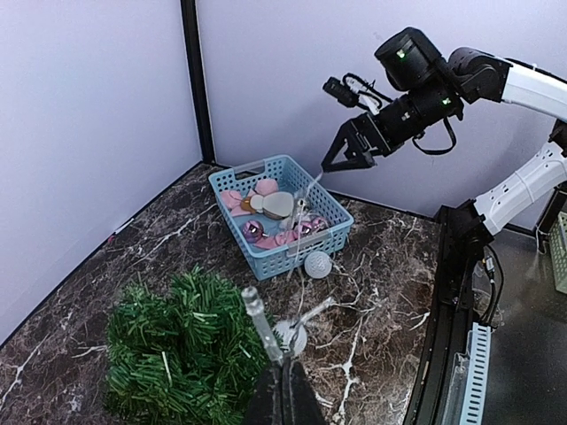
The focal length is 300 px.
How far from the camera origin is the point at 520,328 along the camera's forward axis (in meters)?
0.416

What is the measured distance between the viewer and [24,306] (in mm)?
489

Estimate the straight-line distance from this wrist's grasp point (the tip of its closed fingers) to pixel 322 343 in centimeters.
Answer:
40.2

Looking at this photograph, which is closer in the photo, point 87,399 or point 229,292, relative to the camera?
point 229,292

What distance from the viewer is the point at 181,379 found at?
175 millimetres

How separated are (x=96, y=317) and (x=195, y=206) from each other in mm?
366

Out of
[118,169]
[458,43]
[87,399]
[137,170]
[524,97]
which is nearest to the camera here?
[524,97]

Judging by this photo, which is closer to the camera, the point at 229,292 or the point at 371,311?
the point at 229,292

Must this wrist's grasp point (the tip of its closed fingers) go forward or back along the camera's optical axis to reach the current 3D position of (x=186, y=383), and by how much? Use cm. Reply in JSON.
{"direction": "forward", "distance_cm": 8.1}

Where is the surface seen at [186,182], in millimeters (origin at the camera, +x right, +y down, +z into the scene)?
(-255, -88, 837)

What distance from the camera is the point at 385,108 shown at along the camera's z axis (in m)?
0.385

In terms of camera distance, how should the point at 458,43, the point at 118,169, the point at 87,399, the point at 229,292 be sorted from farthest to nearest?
the point at 118,169, the point at 458,43, the point at 87,399, the point at 229,292

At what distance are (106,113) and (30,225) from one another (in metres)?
0.302

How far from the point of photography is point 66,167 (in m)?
0.538

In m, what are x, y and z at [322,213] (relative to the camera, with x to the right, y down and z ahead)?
(0.103, 0.000, 0.665)

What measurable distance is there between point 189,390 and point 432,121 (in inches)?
15.79

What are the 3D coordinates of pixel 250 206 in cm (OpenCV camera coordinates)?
(-6.0, -1.6, 70.5)

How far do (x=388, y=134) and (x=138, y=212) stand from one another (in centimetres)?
64.3

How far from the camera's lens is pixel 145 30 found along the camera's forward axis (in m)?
0.607

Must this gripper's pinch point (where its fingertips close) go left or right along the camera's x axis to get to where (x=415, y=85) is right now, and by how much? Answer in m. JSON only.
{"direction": "right", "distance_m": 0.171}

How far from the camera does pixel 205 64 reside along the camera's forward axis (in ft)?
2.596

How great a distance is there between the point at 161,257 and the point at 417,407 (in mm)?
562

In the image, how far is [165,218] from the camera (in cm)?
71.8

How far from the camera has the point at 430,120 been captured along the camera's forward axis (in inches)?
13.91

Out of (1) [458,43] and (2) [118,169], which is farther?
(2) [118,169]

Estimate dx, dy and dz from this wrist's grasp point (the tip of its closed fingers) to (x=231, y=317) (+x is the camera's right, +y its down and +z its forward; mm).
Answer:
(-36, 25, 128)

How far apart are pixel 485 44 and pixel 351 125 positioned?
1.325 feet
